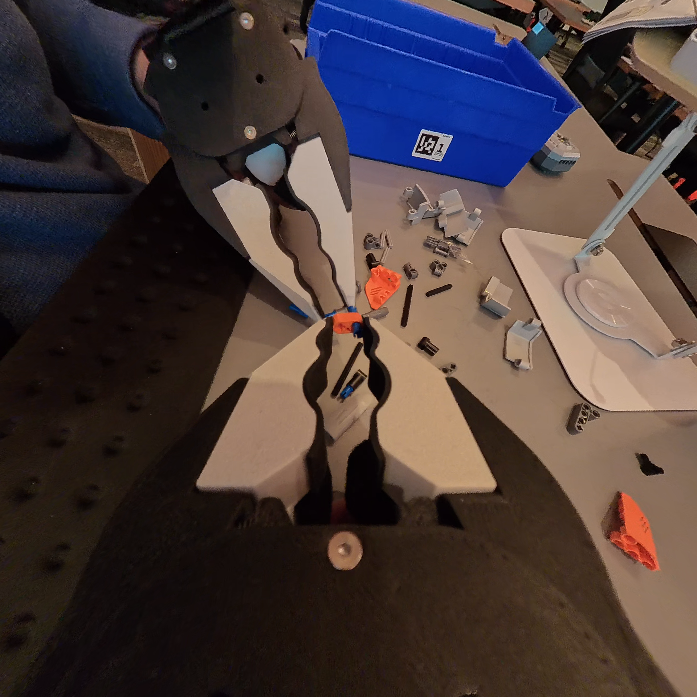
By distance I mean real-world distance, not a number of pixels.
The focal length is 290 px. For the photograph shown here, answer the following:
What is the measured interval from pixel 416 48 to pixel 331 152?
0.420 m

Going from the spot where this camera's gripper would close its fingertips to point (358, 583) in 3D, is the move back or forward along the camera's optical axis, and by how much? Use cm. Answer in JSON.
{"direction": "back", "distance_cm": 10.7}

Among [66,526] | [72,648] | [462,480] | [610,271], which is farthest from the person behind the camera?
[610,271]

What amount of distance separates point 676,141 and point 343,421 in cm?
33.9

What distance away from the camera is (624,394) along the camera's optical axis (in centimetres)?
25.6

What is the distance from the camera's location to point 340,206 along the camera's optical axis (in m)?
0.171

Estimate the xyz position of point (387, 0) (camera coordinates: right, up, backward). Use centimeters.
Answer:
(5.0, 44.7, -37.5)

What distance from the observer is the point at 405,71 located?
0.282 m

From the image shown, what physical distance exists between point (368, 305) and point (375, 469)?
0.426 ft

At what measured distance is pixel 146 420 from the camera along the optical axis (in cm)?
14.8

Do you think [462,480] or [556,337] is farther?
[556,337]

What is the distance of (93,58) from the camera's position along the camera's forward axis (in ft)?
0.689

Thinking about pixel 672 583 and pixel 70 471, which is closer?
pixel 70 471

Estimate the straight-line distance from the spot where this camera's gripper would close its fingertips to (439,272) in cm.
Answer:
16.3

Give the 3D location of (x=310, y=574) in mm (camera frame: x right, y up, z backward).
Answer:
(-6, -36, -47)

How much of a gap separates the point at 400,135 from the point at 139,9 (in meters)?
0.311

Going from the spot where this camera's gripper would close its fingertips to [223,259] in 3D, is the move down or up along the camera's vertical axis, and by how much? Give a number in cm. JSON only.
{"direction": "up", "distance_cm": 5.0}

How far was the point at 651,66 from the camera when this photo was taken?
0.723ft

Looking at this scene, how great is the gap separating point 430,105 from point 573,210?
0.267 metres

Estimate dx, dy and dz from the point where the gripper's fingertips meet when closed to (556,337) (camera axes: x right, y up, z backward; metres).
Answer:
(0.194, -0.005, -0.121)

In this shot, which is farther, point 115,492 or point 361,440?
point 361,440

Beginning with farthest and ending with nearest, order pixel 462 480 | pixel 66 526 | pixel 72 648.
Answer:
1. pixel 66 526
2. pixel 462 480
3. pixel 72 648

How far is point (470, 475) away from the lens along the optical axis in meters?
0.066

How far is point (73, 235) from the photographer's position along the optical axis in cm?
18.6

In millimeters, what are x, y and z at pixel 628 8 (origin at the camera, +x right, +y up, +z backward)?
(238, 289, -249)

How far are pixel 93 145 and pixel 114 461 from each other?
284 millimetres

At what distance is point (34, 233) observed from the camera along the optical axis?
6.63 inches
